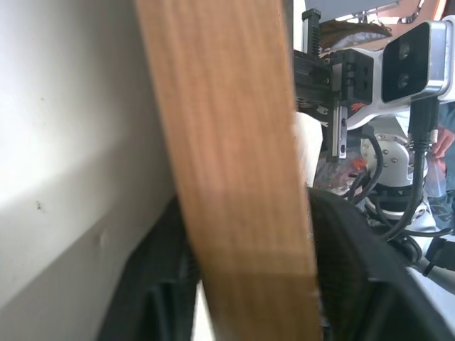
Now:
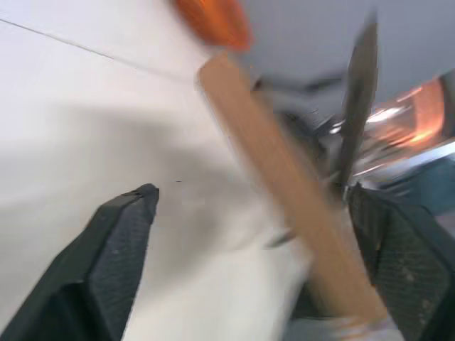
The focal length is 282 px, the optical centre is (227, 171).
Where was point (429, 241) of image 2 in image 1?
on the gripper
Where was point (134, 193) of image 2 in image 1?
on the gripper
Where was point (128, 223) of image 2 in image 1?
on the gripper
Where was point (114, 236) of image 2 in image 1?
on the gripper
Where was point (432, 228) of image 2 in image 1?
on the gripper
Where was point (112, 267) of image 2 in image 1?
on the gripper
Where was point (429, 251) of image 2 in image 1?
on the gripper
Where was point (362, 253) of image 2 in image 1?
on the gripper
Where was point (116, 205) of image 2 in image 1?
on the gripper
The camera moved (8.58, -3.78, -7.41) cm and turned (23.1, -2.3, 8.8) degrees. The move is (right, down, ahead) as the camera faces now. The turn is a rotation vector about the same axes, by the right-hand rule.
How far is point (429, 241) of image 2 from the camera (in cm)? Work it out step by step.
Same point in image 1: it moves with the camera, so can't triangulate
Depth by eye ≈ 6.1 cm
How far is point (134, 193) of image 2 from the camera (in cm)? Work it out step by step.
Same point in image 1: it moves with the camera, so can't triangulate
Depth by eye ≈ 9.2 cm
